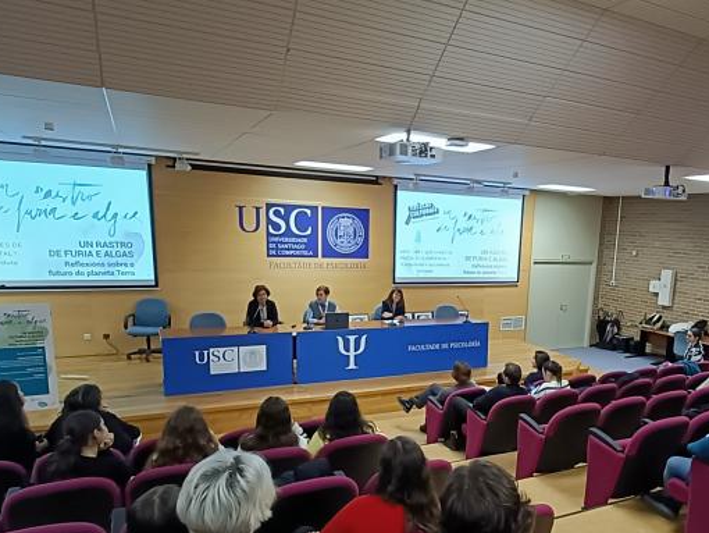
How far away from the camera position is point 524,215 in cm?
1060

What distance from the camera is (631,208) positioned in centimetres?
1065

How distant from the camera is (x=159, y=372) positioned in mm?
7649

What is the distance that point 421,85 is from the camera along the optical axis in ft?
14.5

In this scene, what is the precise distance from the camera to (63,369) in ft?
25.7

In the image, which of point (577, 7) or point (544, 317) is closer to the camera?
point (577, 7)

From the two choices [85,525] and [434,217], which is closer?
[85,525]

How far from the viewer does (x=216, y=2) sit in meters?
3.64

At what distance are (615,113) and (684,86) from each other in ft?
2.01

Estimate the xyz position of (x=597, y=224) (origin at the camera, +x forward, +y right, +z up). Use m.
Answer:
(11.31, 5.36, 0.92)

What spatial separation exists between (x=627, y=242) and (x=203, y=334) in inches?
338

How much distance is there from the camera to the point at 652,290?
990 centimetres

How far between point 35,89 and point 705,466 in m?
5.31

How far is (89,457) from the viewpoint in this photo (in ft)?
9.65

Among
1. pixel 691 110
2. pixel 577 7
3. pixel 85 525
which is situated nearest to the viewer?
pixel 85 525

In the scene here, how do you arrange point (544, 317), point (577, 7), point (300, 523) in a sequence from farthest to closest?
point (544, 317) → point (577, 7) → point (300, 523)

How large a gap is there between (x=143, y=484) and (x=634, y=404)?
3.29 m

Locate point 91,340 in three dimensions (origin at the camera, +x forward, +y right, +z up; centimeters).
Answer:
(840, -363, -112)

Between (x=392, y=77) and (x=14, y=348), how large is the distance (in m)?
4.32

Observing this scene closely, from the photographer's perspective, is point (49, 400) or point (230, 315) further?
point (230, 315)

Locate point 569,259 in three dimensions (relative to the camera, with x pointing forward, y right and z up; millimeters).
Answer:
(11099, 4655, 151)

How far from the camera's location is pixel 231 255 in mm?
8981

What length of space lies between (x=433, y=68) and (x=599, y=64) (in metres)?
1.36
